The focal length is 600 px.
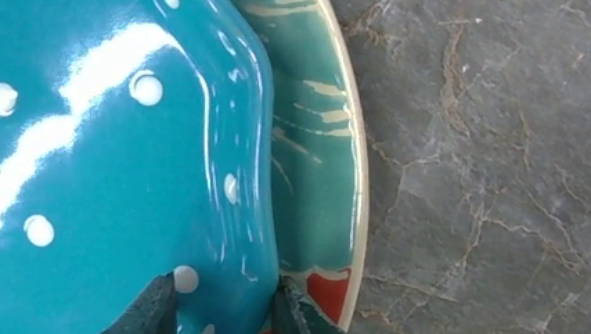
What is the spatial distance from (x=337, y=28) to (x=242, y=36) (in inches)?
0.87

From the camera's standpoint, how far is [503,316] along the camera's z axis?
0.169m

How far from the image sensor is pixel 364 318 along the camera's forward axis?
0.564 ft

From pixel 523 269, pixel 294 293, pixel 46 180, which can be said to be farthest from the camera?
pixel 523 269

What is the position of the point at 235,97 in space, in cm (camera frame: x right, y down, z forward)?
(-1.4, -1.6, 14.0)

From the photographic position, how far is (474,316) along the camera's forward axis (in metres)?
0.170

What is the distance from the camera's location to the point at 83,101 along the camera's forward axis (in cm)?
14.6

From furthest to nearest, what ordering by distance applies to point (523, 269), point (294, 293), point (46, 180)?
point (523, 269) → point (46, 180) → point (294, 293)

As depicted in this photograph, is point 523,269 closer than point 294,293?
No

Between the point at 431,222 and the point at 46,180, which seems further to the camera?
the point at 431,222

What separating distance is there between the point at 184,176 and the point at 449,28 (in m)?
0.080

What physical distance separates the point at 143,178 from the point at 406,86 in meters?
0.074

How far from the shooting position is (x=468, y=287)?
17.0 centimetres

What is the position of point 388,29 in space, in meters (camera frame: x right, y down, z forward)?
(0.024, -0.036, 0.167)

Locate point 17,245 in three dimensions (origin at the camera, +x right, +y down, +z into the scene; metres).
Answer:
(-0.073, 0.021, 0.149)

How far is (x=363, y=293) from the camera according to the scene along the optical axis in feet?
0.563

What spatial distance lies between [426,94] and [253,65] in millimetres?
54

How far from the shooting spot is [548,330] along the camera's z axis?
0.554 feet

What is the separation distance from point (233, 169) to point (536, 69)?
84 mm

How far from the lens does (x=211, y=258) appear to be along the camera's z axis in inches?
5.74

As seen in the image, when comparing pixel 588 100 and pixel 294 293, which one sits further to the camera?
pixel 588 100

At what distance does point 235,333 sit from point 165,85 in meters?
0.062

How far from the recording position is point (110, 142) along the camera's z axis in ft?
0.481
